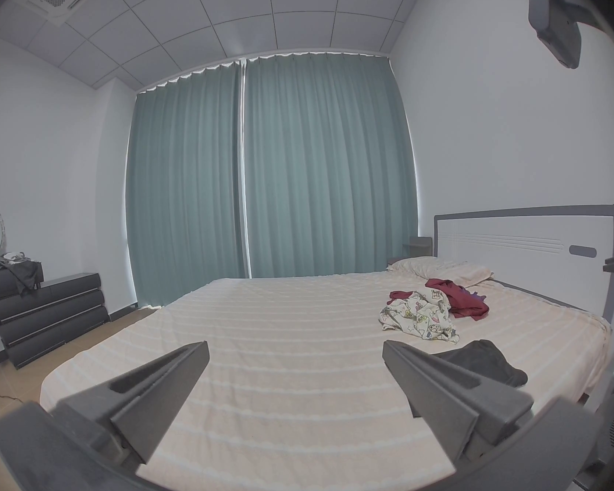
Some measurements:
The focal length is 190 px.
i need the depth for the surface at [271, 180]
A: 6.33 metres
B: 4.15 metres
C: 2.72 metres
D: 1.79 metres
D: 1.79 metres
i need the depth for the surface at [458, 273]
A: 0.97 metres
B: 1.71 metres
A: 0.97 metres
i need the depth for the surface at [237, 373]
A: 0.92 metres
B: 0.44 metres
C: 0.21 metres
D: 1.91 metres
B: 0.44 metres
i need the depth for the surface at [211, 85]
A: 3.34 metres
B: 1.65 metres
B: 1.65 metres
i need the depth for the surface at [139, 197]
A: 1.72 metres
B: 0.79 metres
A: 1.72 metres
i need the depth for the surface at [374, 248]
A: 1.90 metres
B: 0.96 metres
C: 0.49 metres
A: 1.90 metres
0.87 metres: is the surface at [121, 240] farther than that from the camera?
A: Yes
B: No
A: Yes
